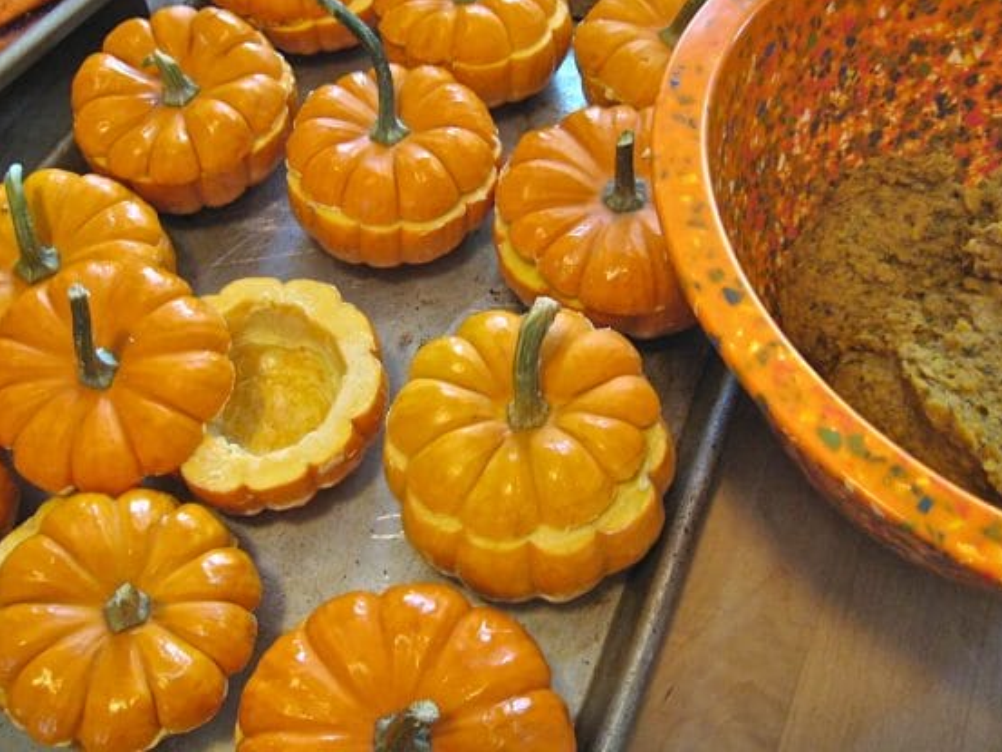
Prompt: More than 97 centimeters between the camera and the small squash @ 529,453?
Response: no

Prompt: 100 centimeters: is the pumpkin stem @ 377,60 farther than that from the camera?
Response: no

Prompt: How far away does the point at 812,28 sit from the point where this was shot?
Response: around 42.6 centimeters

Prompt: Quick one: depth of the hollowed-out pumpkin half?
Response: around 47.9 centimeters

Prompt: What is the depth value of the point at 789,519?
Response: around 45.6 centimeters

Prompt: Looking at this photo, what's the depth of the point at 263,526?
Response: around 46.0 centimeters

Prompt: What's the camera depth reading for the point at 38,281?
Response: around 46.3 centimeters

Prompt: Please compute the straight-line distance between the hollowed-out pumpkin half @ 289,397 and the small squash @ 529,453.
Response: around 9.9 centimeters

